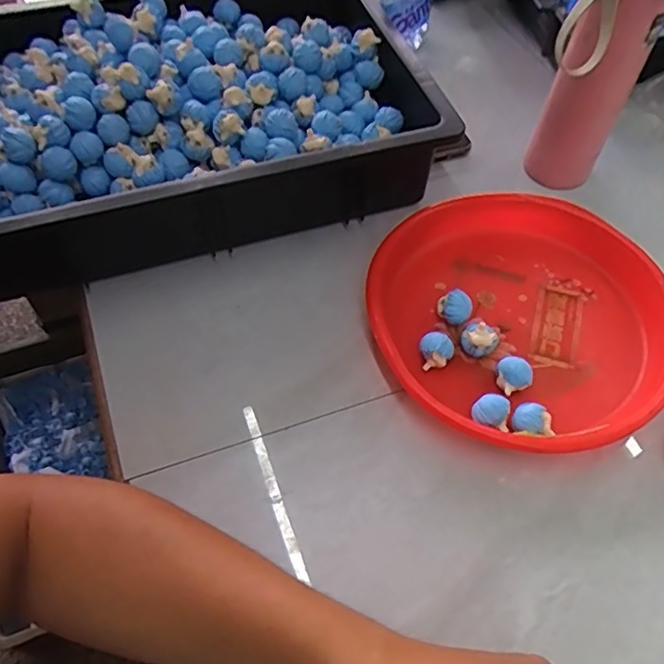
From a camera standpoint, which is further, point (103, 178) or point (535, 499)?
point (103, 178)

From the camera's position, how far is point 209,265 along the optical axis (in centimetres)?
53.9

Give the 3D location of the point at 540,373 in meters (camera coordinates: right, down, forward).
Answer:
(0.170, 0.035, 0.473)

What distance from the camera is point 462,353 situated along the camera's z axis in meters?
0.481

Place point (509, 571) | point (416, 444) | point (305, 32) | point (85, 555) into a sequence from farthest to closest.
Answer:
point (305, 32) → point (416, 444) → point (509, 571) → point (85, 555)

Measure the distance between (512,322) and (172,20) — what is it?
440mm

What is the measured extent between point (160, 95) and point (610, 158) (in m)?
0.450

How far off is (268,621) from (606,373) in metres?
0.330

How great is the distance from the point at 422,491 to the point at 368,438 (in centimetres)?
5.8

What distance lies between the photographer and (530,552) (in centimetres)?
39.6

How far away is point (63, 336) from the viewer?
122.4cm

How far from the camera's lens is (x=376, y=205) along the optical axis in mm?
559

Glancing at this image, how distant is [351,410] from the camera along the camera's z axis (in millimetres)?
459

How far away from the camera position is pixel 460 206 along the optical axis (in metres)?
0.544

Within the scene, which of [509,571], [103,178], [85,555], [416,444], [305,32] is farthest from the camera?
[305,32]

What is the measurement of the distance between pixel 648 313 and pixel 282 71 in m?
0.390

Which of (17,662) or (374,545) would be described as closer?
(374,545)

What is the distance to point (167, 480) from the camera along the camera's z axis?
424 millimetres

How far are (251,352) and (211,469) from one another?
0.105 m

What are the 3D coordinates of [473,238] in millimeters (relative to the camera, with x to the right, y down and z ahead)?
(131, -85, 545)

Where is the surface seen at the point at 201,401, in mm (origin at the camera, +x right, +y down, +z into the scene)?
(-103, 56, 460)

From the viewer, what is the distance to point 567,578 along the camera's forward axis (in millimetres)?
386

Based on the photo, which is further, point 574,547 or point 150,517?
point 574,547
